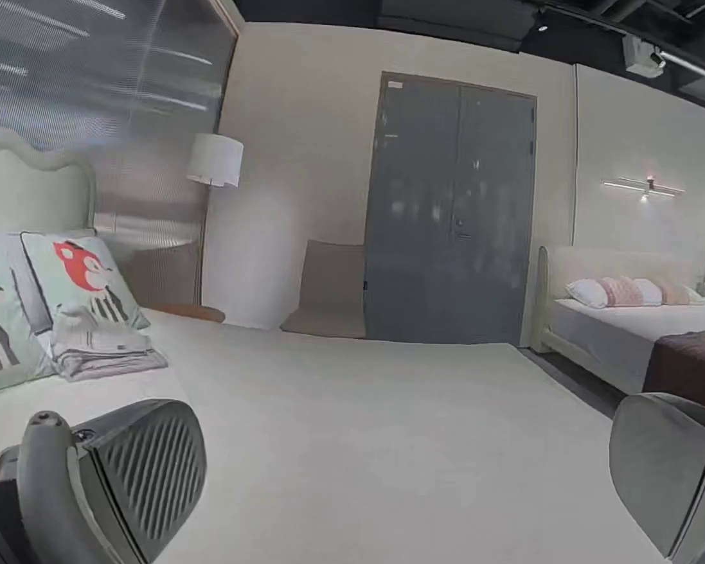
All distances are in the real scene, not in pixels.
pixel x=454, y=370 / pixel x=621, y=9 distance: 380 cm
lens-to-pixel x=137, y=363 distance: 92 cm
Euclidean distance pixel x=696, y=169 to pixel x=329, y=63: 415 cm
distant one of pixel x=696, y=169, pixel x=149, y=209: Pixel x=696, y=169
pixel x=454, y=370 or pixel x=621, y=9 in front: Pixel x=454, y=370
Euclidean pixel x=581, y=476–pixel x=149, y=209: 248 cm
